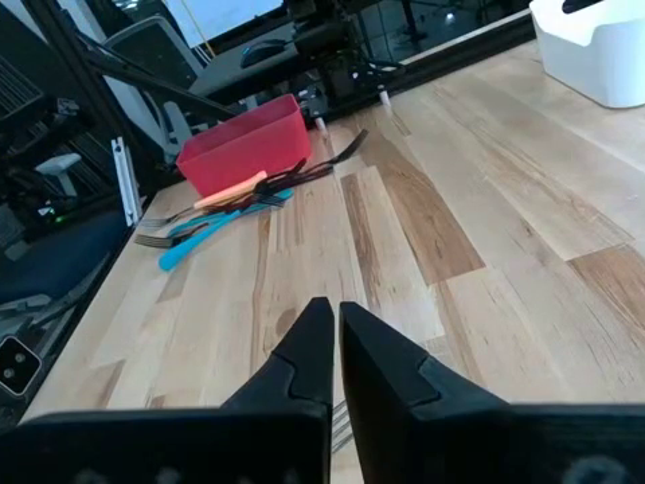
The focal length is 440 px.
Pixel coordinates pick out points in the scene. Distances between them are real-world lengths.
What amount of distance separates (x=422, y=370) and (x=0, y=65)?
3204 millimetres

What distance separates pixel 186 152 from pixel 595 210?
52.0cm

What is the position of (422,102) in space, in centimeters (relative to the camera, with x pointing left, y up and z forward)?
(-14.2, 19.9, 62.7)

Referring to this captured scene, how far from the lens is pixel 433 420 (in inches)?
2.15

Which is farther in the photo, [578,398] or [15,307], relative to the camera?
[15,307]

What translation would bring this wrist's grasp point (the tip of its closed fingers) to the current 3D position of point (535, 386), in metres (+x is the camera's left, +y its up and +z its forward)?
(-0.105, -0.056, 0.120)

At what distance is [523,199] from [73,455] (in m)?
0.377

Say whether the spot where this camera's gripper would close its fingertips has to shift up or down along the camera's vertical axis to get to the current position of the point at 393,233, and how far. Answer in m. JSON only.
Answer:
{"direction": "up", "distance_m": 0.026}

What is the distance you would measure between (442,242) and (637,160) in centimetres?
16.3

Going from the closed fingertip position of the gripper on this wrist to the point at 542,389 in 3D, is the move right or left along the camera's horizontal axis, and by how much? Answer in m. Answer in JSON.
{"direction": "right", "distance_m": 0.107}

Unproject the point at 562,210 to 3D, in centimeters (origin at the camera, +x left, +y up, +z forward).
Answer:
(-17.9, 2.4, 33.2)

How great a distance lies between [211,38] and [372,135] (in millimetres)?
3071

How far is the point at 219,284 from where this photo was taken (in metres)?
0.426

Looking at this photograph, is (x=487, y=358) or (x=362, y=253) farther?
(x=362, y=253)

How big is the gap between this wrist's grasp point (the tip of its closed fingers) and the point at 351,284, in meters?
0.244

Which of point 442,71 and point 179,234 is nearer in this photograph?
point 179,234

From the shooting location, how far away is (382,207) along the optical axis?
1.414 feet

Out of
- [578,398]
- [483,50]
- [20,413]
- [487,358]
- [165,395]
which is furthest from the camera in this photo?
[483,50]

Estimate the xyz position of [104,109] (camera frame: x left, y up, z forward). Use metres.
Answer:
(0.346, 0.210, 0.668)

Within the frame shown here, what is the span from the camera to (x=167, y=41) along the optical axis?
1972 mm

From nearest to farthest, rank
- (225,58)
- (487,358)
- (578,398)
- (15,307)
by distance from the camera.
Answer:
(578,398), (487,358), (225,58), (15,307)

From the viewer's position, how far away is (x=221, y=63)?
131.5 centimetres

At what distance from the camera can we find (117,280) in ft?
1.695

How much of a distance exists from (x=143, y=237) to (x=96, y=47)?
0.989 feet

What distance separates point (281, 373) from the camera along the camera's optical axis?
67 mm

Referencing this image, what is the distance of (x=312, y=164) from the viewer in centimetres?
59.0

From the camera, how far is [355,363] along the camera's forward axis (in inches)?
3.31
